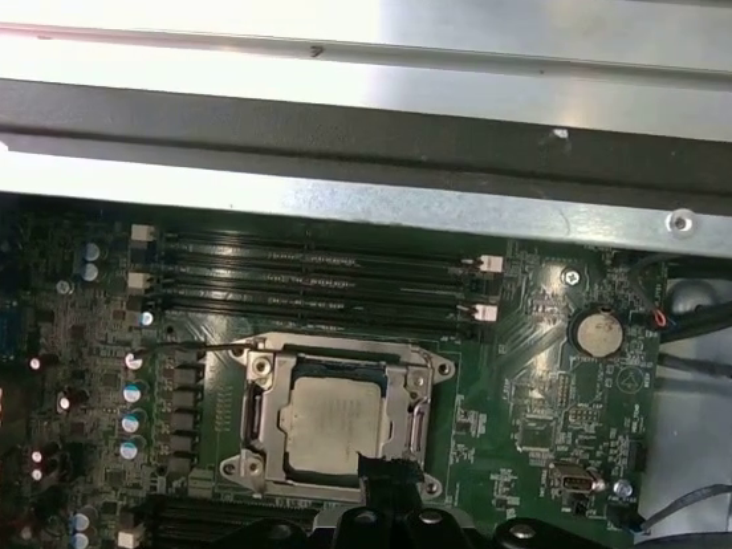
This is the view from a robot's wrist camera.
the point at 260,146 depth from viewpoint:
3 inches
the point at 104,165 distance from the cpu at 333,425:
7 inches
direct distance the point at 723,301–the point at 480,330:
5 inches
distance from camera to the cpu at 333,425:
9 inches
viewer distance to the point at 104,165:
3 inches
